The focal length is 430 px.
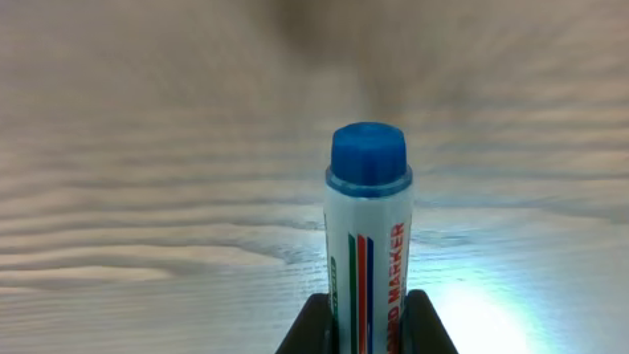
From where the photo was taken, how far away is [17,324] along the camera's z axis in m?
0.253

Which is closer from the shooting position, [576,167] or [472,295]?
[576,167]

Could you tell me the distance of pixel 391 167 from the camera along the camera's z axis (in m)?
0.065

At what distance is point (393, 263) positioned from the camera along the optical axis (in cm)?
7.2

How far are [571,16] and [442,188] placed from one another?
0.095 m

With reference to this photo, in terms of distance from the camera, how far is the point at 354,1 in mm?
187

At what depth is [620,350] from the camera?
205 mm

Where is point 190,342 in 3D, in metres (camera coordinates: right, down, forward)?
(-0.066, 0.089, 0.240)

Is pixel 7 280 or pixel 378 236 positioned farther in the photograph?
pixel 7 280

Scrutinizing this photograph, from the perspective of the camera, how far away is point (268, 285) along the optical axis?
0.739 ft

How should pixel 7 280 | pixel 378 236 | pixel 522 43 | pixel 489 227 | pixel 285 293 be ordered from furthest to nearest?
1. pixel 7 280
2. pixel 285 293
3. pixel 489 227
4. pixel 522 43
5. pixel 378 236

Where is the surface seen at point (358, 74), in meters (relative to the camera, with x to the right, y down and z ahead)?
(0.020, -0.047, 0.194)

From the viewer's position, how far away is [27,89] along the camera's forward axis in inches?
8.65

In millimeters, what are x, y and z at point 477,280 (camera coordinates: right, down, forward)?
(81, 51, 208)

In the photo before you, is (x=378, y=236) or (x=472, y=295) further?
(x=472, y=295)

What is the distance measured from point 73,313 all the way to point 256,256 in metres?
0.108

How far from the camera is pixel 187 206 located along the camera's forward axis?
22.2 cm

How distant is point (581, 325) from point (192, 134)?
0.707 ft

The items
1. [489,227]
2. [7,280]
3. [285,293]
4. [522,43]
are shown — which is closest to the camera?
[522,43]

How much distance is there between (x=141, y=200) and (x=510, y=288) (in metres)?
0.190

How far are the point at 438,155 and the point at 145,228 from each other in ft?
0.496

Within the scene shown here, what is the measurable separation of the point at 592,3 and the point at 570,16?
0.011 m

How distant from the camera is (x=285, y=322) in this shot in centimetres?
22.9
